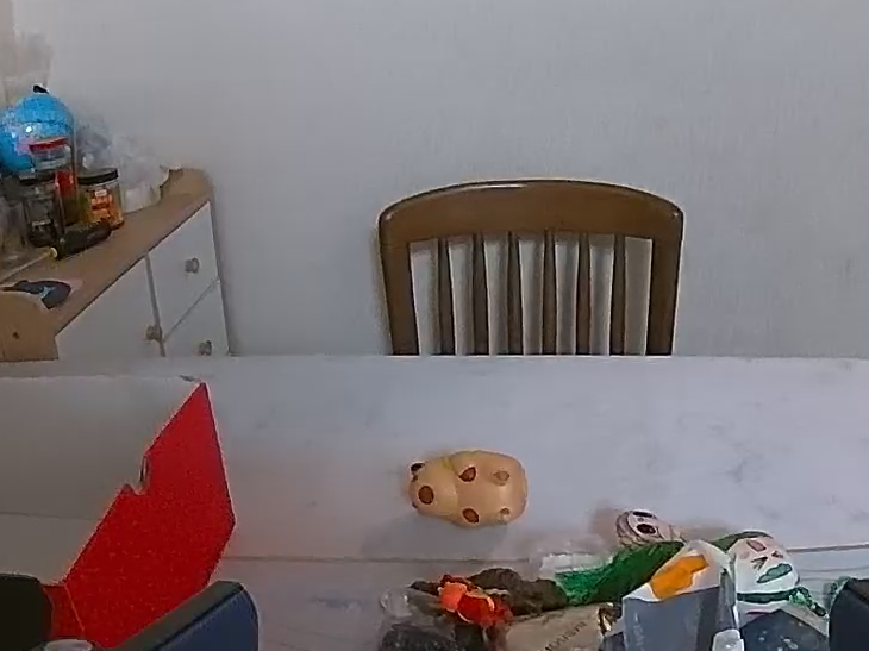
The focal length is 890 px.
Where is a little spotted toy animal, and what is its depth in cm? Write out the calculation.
Location: (464, 488)
Opposite edges: (410, 489), (526, 489)
Size in the image = 526 - 410 = 116 px
Physical size: about 7.4 cm
Depth = focal length * physical size / size in the image = 890 * 7.4 / 116 = 56.8 cm
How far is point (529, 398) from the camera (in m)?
0.733
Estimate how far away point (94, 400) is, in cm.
53.0
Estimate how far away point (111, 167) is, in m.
1.154
